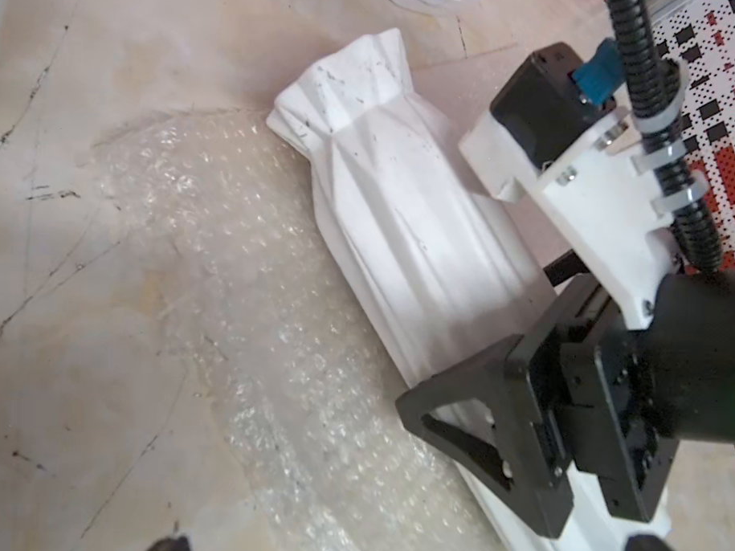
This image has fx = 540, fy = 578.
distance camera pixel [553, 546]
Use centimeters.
23.9
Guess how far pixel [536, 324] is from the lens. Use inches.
7.8
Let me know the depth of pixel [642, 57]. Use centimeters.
14.3
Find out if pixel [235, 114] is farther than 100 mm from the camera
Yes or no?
Yes.
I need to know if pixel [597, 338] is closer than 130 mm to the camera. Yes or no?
No.
